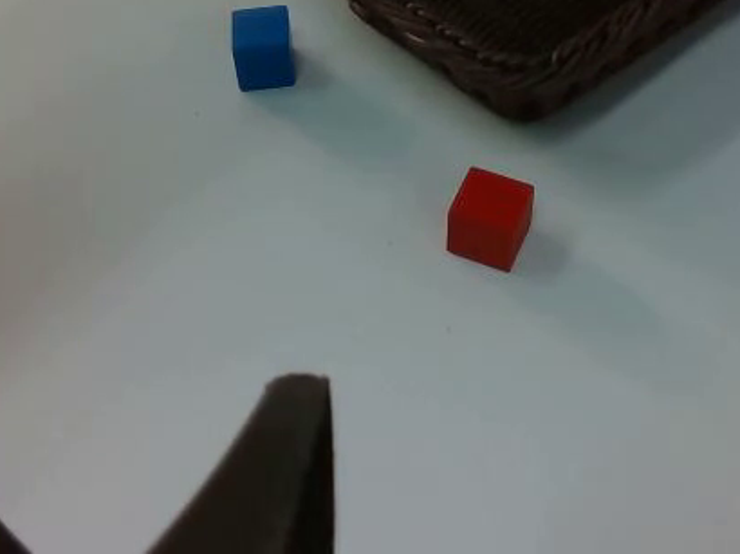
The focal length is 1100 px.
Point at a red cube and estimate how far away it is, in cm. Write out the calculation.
Pixel: (491, 212)
Opposite edges: (475, 261), (503, 177)
Apparent size = sqrt((503 - 475)^2 + (261 - 177)^2) = 89 px
True size: about 3.8 cm
Depth = focal length * true size / apparent size = 1100 * 3.8 / 89 = 47.0 cm
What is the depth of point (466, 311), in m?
0.459
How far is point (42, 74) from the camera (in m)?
0.561
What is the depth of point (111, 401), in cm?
43.7
